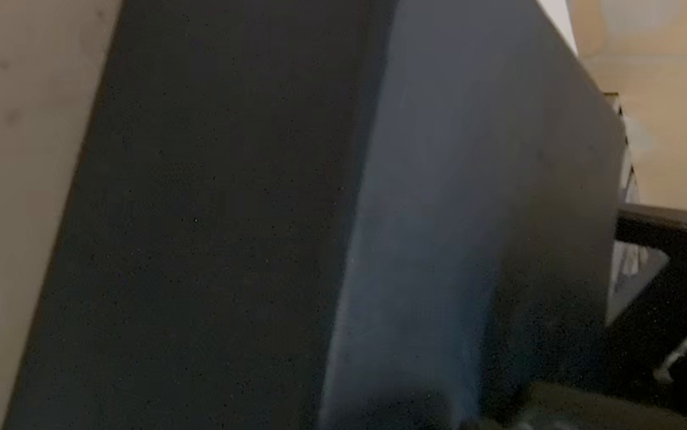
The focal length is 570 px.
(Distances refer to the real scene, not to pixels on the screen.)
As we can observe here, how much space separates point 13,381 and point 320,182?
85 millimetres

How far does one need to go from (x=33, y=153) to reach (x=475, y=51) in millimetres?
92

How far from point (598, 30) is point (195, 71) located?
0.440 m

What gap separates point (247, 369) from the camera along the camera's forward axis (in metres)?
0.085

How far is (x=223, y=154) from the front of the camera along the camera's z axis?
9.5 centimetres

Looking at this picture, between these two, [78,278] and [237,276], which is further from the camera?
[78,278]

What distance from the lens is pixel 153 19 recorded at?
0.382 feet

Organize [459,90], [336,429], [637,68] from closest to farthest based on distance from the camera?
1. [336,429]
2. [459,90]
3. [637,68]

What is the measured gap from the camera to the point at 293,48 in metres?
0.091

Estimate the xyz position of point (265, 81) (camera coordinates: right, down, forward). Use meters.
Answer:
(-0.013, -0.021, 0.093)

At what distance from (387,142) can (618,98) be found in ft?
1.576

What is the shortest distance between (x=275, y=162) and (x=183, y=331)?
0.098 feet

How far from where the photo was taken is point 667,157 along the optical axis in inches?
21.14

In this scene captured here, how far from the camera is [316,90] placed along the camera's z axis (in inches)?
3.43

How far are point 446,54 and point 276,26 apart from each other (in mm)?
29

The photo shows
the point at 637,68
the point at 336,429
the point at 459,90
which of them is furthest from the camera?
the point at 637,68

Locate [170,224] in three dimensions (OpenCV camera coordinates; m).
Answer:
(-0.032, 0.002, 0.100)

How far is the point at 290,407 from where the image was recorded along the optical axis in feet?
0.262

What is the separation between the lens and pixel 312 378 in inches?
3.12

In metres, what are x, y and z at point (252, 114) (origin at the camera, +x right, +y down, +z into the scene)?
(-0.016, -0.016, 0.094)

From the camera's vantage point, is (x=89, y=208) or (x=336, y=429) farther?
(x=89, y=208)

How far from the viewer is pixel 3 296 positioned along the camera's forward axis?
0.368 ft

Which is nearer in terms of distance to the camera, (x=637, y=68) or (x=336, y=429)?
(x=336, y=429)
